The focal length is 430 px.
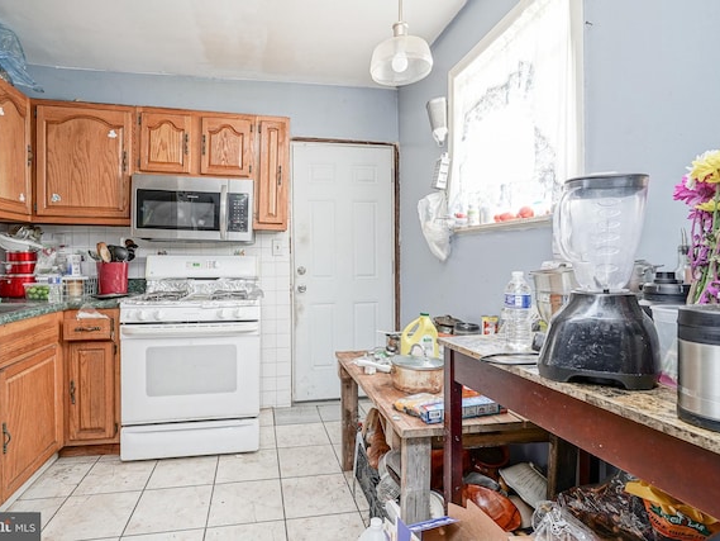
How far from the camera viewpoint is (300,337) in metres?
3.51

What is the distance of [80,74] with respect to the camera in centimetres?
314

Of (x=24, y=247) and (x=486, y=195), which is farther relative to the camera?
(x=24, y=247)

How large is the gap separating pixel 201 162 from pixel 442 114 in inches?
65.1

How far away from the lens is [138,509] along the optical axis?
6.66ft

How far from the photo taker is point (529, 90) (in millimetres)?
1874

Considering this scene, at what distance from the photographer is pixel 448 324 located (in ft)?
7.33

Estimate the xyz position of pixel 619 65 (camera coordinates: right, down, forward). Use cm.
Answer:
(83, -65, 138)

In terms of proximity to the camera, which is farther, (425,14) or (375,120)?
(375,120)

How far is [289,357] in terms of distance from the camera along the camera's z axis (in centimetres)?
346

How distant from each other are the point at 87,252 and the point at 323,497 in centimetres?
239

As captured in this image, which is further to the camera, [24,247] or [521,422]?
[24,247]

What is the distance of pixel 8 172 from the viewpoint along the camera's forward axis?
2.53 m

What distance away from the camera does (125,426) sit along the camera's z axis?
253 centimetres

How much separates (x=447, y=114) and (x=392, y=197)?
1097 mm

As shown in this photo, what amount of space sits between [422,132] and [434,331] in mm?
1788

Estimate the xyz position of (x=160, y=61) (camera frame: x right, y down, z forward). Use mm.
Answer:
(-1415, -1478, 3056)

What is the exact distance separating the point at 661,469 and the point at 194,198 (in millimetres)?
2861

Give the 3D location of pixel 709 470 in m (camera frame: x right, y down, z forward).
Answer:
(0.42, 0.24, 0.53)

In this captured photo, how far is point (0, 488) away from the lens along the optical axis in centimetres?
192

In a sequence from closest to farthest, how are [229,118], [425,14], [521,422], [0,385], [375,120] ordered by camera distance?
[521,422], [0,385], [425,14], [229,118], [375,120]

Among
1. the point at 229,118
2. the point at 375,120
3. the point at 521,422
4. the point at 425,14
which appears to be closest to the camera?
the point at 521,422

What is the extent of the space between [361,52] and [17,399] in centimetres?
283
